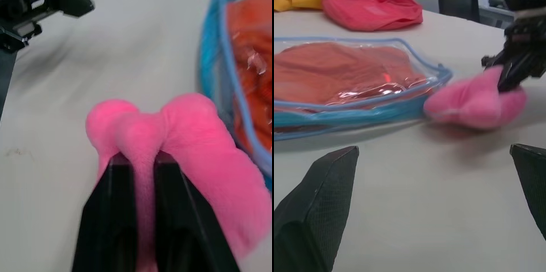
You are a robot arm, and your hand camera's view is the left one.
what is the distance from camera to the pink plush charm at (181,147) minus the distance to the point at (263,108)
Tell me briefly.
Depth difference is -6.0 centimetres.
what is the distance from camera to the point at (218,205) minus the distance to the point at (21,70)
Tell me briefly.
Depth difference is -24.7 centimetres.
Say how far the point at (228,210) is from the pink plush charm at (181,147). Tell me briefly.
3.1 centimetres or so.
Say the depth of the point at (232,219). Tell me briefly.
Estimated at 8.2 centimetres.
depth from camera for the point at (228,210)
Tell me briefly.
It's 8.3 centimetres away.
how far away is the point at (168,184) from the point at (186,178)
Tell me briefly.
0.9 centimetres
